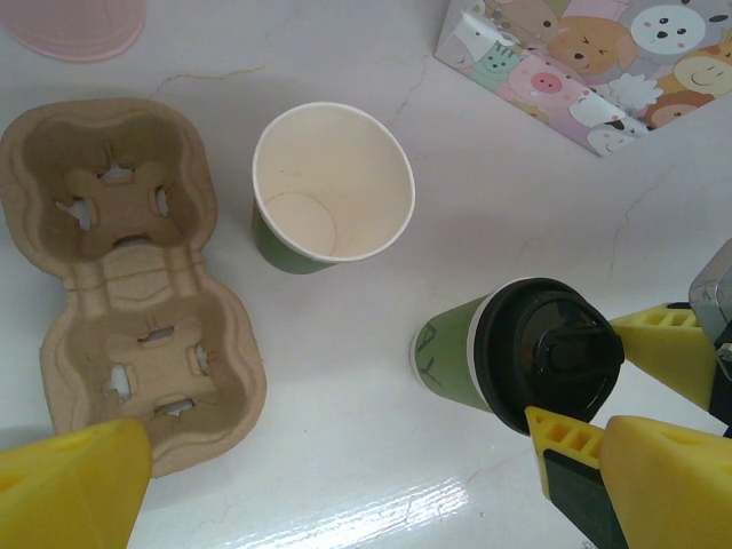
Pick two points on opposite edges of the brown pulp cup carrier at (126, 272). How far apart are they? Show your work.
Real size ~ 21.2 cm
Opposite edges: (84, 101), (176, 470)
Apparent size = sqrt((176 - 84)**2 + (470 - 101)**2) = 380 px
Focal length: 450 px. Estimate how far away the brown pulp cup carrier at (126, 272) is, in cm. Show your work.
Depth = focal length * real size / apparent size = 450 * 21.2 / 380 = 25.1 cm
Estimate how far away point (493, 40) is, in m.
0.375
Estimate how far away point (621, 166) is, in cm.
47.6
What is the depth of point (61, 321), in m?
0.231
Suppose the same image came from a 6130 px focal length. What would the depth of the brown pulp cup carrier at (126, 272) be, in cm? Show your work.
Depth = focal length * real size / apparent size = 6130 * 21.2 / 380 = 342.0 cm
